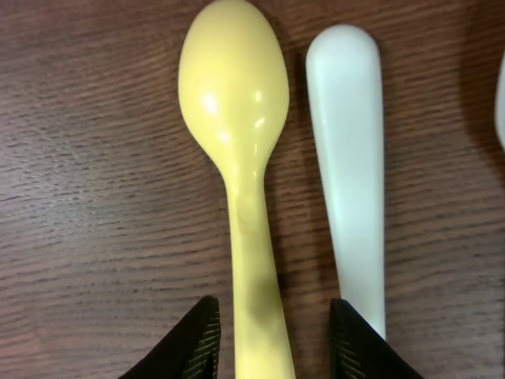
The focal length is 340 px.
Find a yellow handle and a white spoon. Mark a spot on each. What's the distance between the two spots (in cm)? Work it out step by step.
Yellow handle: pixel (263, 361), depth ≈ 11.0 cm
White spoon: pixel (343, 56), depth ≈ 10.0 cm
Difference in the image plane ≈ 9.8 cm
Depth difference = 11.0 − 10.0 = 1.0 cm
Distance = √(difference in the image plane² + depth difference²) = √(9.8² + 1.0²) = 9.9 cm
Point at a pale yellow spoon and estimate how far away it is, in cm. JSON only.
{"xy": [233, 82], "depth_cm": 9.7}
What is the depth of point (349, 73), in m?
0.100
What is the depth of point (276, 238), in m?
0.115
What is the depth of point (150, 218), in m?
0.117
